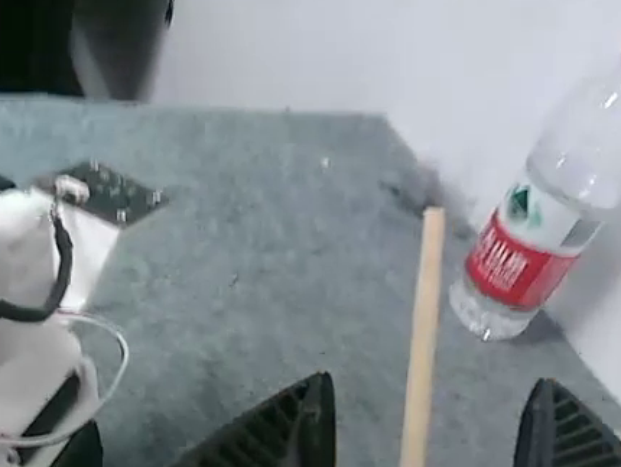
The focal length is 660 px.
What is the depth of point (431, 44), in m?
0.547
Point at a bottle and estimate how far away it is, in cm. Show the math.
Location: (588, 159)
Endpoints: (531, 150), (611, 210)
Apparent size = √((611 - 531)² + (210 - 150)²) = 100 px
Actual size ≈ 5.6 cm
Distance from the camera = focal length × actual size / apparent size = 660 × 5.6 / 100 = 37.0 cm
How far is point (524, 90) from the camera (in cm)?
47.8
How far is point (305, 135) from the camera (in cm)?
55.0
